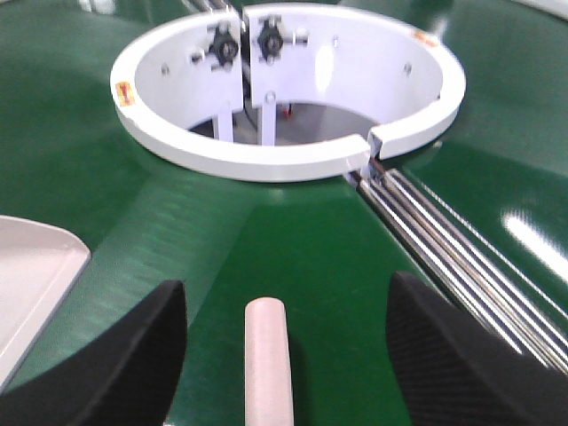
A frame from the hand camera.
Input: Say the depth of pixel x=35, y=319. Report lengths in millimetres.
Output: ~460 millimetres
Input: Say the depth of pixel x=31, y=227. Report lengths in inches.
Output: ~20.1 inches
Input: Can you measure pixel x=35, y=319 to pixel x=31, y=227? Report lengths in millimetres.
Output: ~109 millimetres
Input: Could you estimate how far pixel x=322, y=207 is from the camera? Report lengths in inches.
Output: ~23.8 inches
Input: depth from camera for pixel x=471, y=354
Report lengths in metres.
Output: ~0.085 metres
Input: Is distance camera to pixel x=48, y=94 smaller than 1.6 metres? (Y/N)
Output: Y
